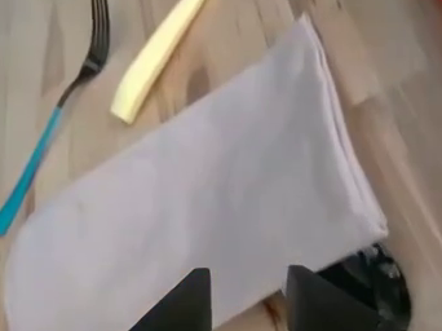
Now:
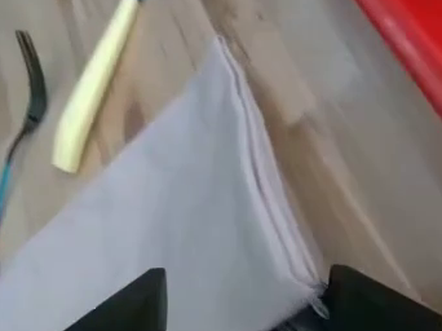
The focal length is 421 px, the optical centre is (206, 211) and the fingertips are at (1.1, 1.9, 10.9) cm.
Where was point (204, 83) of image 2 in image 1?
[283, 55]
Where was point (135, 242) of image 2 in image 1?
[193, 189]
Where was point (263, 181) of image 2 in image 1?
[343, 138]
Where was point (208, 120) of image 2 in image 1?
[286, 88]
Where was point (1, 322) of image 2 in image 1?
[36, 254]
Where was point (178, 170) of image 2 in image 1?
[251, 128]
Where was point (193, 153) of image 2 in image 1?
[264, 116]
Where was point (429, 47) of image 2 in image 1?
out of view
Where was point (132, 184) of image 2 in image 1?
[197, 137]
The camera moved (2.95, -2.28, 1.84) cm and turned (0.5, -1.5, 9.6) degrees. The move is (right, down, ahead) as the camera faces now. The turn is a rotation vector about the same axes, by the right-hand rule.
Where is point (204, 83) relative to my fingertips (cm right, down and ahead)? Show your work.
Same point in image 1: (283, 55)
Lens distortion: small
With the camera's turn undone = (283, 55) rotated by (-0.5, 1.5, -9.6) degrees = (267, 47)
Parallax in x = 267 - 204 = 63 px
Pixels from centre = 267 - 206 = 61 px
Depth = (focal length * move right - pixels from centre * move ahead) / parallax = (421 * 2.95 - 61 * 1.84) / 63 = (1241.95 - 112.24) / 63 = 1129.71 / 63 = 17.9 cm
Right of the camera = (x - centre x) * depth / focal length = (204 - 206) * 17.9 / 421 = -0.1 cm
Down from the camera = (y - centre y) * depth / focal length = (83 - 211) * 17.9 / 421 = -5.4 cm
From the fingertips = (right, down, depth) - fingertips = (-0.1, -5.4, 17.9) - (1.1, 1.9, 10.9) = (-1.2, -7.3, 7.0) cm
Would the fingertips close on that exact spot? no
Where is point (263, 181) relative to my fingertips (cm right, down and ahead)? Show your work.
Same point in image 1: (343, 138)
Lens distortion: small
With the camera's turn undone = (343, 138) rotated by (-0.5, 1.5, -9.6) degrees = (341, 118)
Parallax in x = 341 - 263 = 78 px
Pixels from centre = 341 - 206 = 135 px
Depth = (focal length * move right - pixels from centre * move ahead) / parallax = (421 * 2.95 - 135 * 1.84) / 78 = (1241.95 - 248.4) / 78 = 993.55 / 78 = 12.7 cm
Right of the camera = (x - centre x) * depth / focal length = (263 - 206) * 12.7 / 421 = 1.7 cm
Down from the camera = (y - centre y) * depth / focal length = (181 - 211) * 12.7 / 421 = -0.9 cm
From the fingertips = (right, down, depth) - fingertips = (1.7, -0.9, 12.7) - (1.1, 1.9, 10.9) = (0.6, -2.8, 1.8) cm
Would the fingertips close on that exact spot? no
